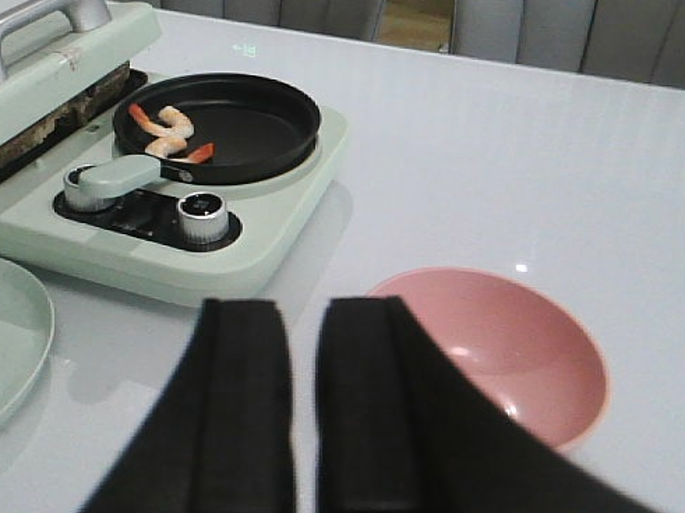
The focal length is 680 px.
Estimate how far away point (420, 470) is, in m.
0.072
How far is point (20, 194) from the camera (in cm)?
47.5
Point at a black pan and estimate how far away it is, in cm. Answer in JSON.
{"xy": [225, 124], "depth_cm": 58.5}
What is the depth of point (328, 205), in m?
0.580
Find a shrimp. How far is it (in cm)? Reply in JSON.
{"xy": [169, 128], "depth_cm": 55.0}
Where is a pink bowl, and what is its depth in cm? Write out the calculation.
Pixel: (502, 354)
Edge pixels: (427, 267), (599, 416)
Span in pixels = √((599 - 427)² + (416 - 267)²) = 228 px
Actual span ≈ 12.4 cm
Distance = focal length × actual span / span in pixels = 680 × 12.4 / 228 = 37.0 cm
